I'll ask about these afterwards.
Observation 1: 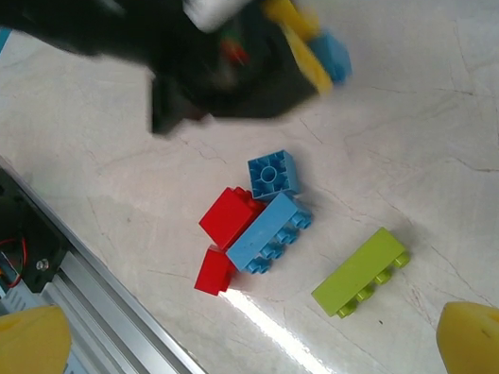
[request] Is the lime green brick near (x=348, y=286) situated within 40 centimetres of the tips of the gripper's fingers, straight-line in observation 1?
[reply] yes
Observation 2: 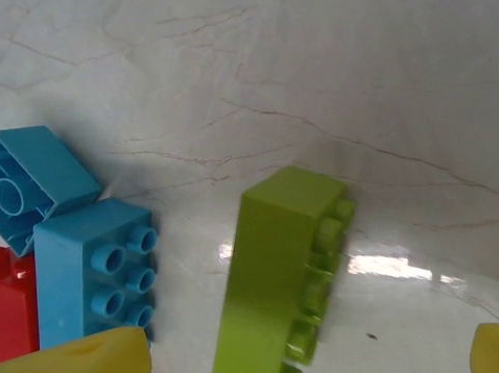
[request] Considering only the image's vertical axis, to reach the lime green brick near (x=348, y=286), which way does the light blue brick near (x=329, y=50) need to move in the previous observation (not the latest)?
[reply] down
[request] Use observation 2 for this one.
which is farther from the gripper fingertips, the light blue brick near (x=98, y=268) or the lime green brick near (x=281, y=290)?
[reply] the light blue brick
